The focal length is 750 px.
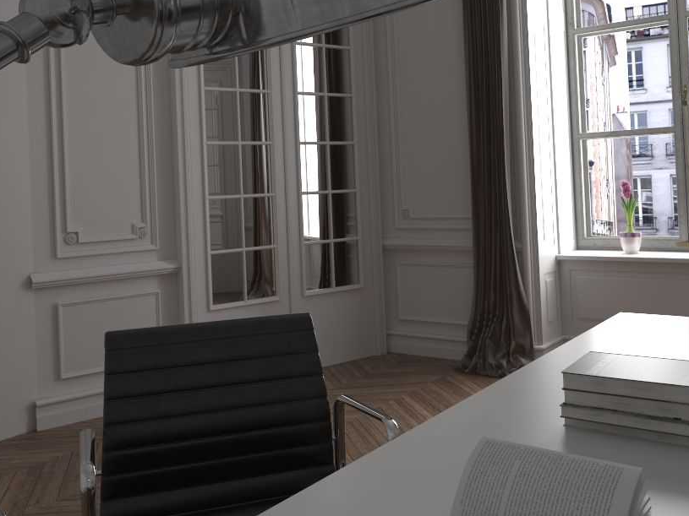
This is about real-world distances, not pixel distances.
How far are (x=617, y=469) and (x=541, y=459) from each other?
0.32ft

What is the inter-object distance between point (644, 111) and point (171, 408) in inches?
280

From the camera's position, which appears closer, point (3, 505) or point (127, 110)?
point (3, 505)

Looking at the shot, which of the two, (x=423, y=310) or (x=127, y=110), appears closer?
(x=127, y=110)

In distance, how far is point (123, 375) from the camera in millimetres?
1621

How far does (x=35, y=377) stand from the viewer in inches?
156

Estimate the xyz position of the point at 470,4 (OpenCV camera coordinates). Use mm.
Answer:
(831, -1662, 4789)

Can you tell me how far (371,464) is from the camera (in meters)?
1.31

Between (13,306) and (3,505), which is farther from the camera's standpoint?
(13,306)

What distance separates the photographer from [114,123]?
415 cm

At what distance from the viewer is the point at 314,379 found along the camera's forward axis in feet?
5.72

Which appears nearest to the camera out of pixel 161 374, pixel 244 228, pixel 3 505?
pixel 161 374

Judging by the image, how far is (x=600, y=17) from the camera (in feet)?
25.1

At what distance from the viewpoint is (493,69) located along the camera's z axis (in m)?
4.72

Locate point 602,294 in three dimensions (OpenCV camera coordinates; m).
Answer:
(1.66, 0.23, 4.95)

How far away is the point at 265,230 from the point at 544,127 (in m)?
1.94

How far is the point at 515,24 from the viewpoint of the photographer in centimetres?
464

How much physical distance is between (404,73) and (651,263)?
204cm

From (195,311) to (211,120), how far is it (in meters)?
1.15

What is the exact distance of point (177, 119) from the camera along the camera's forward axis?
430cm

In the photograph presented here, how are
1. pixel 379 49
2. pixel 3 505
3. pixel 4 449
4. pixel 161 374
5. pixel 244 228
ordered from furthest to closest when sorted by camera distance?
1. pixel 379 49
2. pixel 244 228
3. pixel 4 449
4. pixel 3 505
5. pixel 161 374

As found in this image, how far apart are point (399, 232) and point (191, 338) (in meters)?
3.78

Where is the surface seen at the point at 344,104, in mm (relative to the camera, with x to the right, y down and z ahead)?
(1, -1066, 5113)
